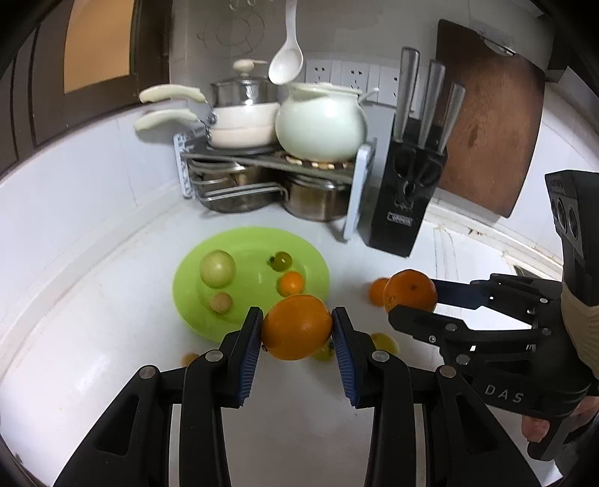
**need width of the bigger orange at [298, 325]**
3.6 cm.

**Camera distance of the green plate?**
37.9 cm.

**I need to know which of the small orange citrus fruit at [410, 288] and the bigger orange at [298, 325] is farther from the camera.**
The small orange citrus fruit.

